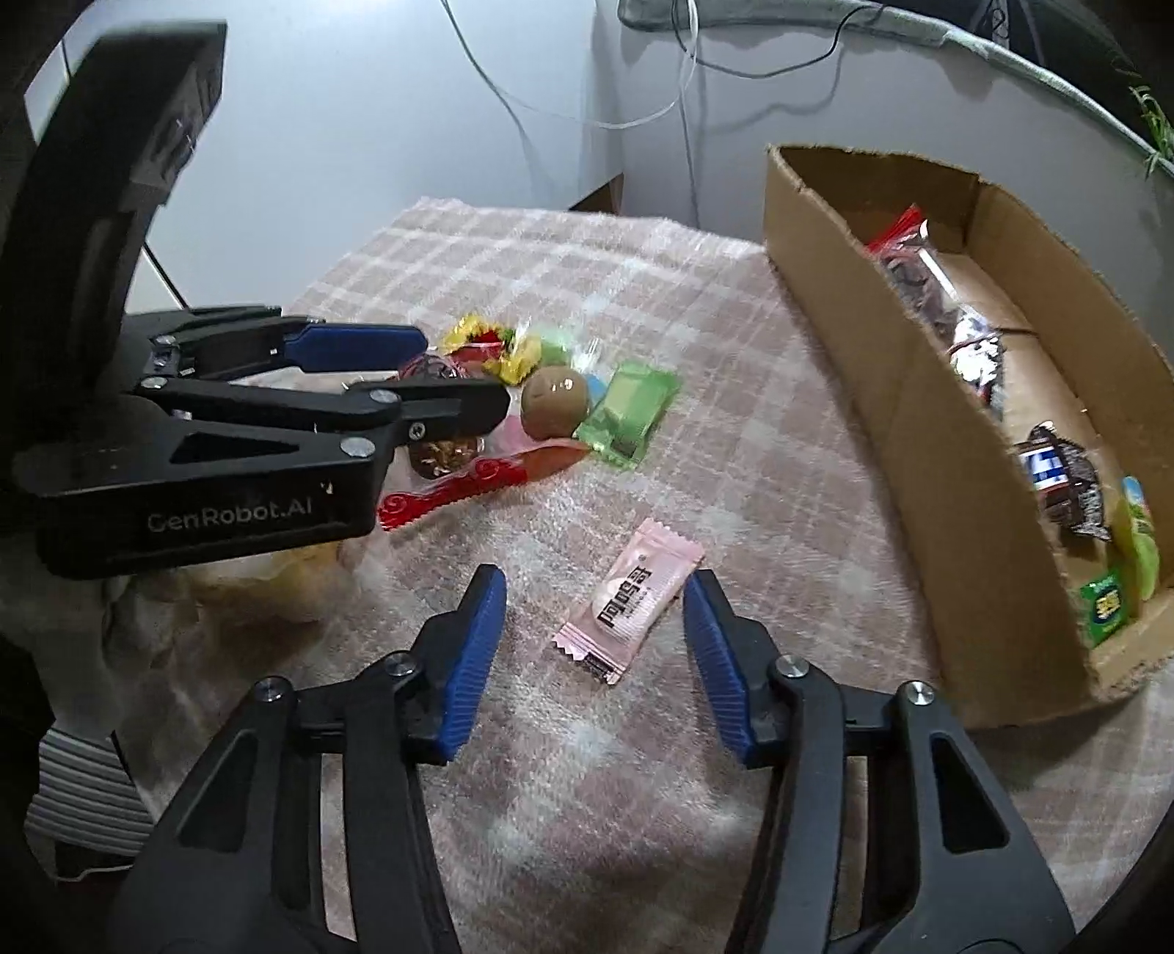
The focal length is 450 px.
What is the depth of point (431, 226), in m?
0.300
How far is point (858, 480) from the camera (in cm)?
13.7
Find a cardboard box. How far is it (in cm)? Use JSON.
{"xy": [943, 468], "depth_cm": 9.3}
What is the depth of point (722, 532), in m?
0.136
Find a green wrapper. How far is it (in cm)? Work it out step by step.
Position in the image: (621, 425)
Edges: (605, 393), (655, 426)
Apparent size = √((655 − 605)² + (426 − 393)²) = 60 px
True size ≈ 2.2 cm
Depth = focal length × true size / apparent size = 450 × 2.2 / 60 = 16.5 cm
